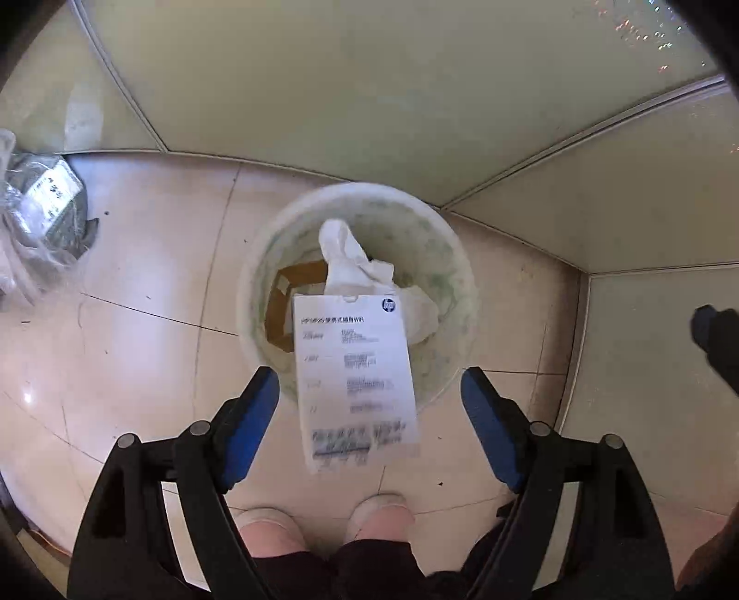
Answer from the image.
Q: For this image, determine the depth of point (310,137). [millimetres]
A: 232 millimetres
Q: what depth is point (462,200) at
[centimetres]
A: 29.9 centimetres
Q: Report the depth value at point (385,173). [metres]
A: 0.283 metres
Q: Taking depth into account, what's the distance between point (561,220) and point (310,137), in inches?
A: 11.3 inches
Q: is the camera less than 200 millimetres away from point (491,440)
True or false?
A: True
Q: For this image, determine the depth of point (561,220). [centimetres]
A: 26.8 centimetres
